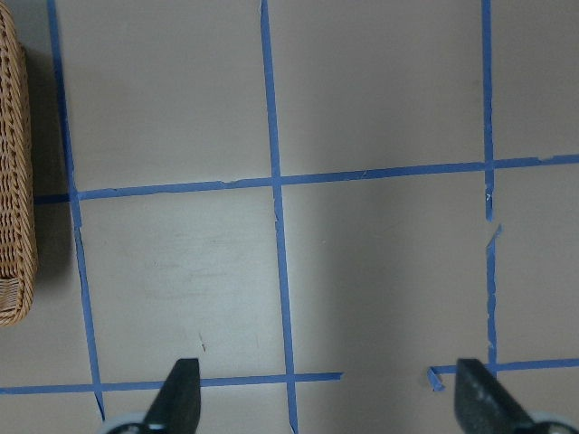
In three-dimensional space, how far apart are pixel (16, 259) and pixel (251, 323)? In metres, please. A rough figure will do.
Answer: 0.26 metres.
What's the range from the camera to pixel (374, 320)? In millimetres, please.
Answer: 495 millimetres.
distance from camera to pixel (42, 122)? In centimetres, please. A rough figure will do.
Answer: 48 centimetres.
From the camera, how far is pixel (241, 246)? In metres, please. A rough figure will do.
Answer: 0.49 metres.
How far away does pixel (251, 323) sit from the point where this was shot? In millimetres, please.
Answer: 501 millimetres.
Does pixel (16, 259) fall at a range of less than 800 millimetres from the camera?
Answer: Yes.
